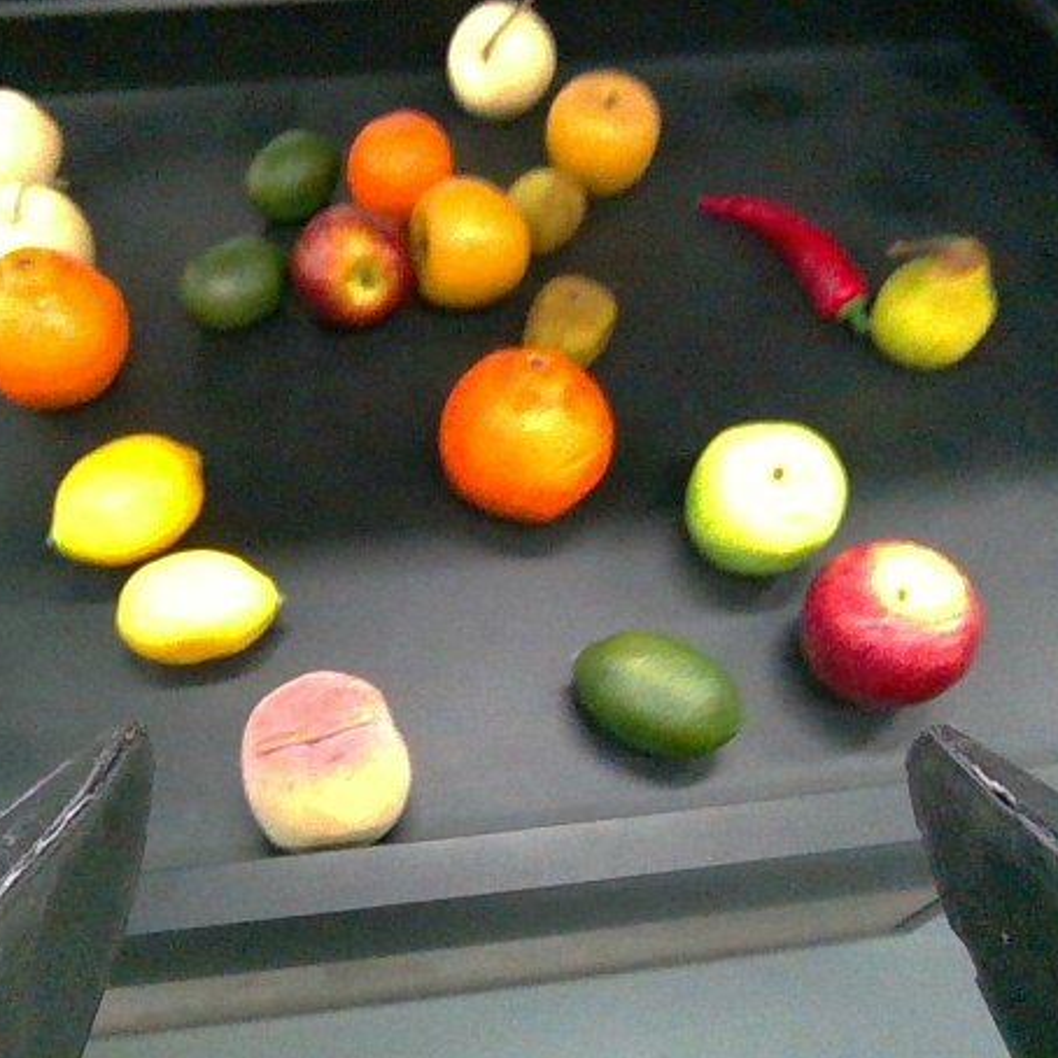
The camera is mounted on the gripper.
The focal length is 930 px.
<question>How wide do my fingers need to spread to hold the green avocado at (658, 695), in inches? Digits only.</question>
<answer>2.2</answer>
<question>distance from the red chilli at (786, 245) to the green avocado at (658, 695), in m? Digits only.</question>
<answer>0.387</answer>
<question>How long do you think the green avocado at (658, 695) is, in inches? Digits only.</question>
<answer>3.1</answer>
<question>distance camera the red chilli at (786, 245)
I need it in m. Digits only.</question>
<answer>0.644</answer>
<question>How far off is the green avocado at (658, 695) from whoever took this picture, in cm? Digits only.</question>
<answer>41.4</answer>
